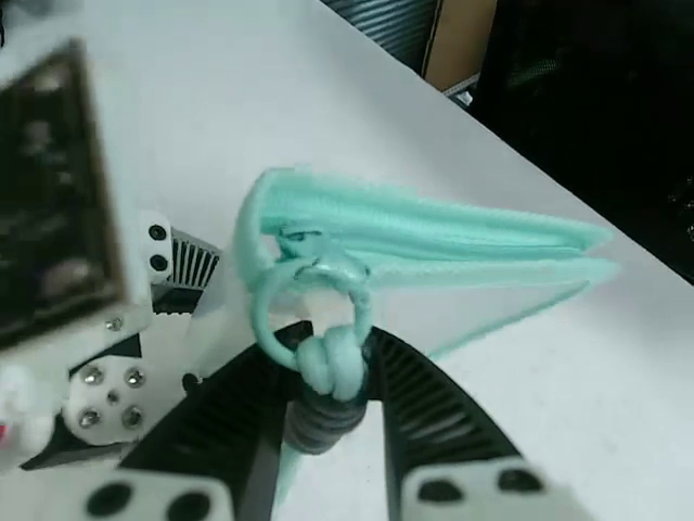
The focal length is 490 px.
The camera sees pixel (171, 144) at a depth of 44.1 centimetres.
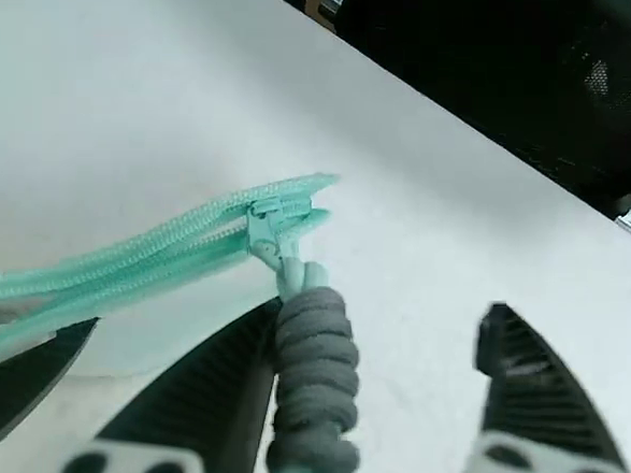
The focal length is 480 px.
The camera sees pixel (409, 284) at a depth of 43.1 centimetres.
